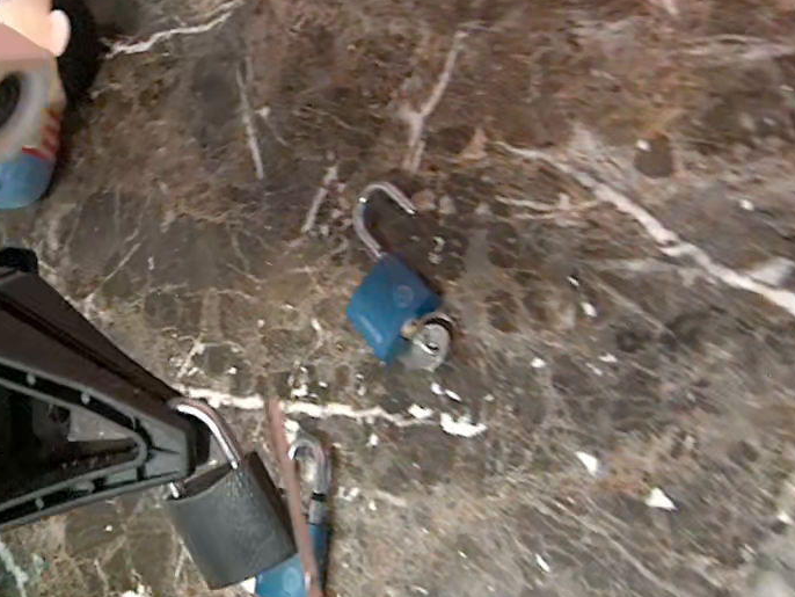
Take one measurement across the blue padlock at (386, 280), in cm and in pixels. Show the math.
Actual size ≈ 8.6 cm
Opposite edges: (359, 199), (415, 367)
Size in pixels = √((415 - 359)² + (367 - 199)²) = 177 px
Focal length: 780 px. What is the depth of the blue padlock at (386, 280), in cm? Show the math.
Distance from the camera = focal length · actual size / size in pixels = 780 · 8.6 / 177 = 37.9 cm
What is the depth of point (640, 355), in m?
0.290
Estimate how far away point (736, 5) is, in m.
0.299
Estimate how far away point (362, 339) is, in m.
0.383
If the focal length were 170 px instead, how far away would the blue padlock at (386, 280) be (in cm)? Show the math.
Distance from the camera = focal length · actual size / size in pixels = 170 · 8.6 / 177 = 8.3 cm
